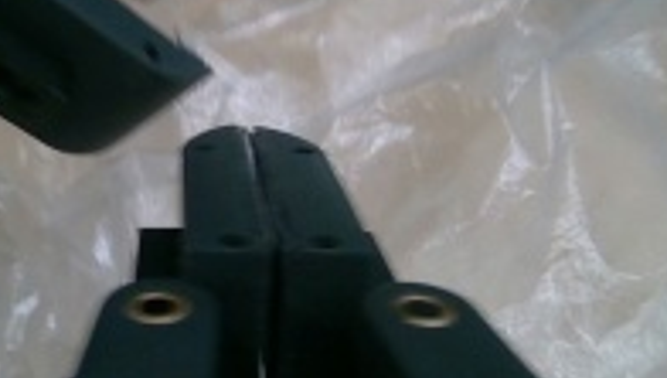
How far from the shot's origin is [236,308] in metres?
0.078

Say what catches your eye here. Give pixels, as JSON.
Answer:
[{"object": "bag", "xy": [552, 73]}]

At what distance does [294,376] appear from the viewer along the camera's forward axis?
0.081 metres

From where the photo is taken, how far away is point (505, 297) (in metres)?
0.301

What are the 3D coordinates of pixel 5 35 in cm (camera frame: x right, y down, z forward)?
(-3.7, -1.8, 7.9)

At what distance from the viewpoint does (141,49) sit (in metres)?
0.082

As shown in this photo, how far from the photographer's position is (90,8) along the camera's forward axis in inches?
3.06

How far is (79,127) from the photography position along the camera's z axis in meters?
0.104

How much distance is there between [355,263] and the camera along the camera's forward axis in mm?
79

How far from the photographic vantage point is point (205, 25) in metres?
0.338

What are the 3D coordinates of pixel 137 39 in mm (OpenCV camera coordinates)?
(-23, -17, 82)
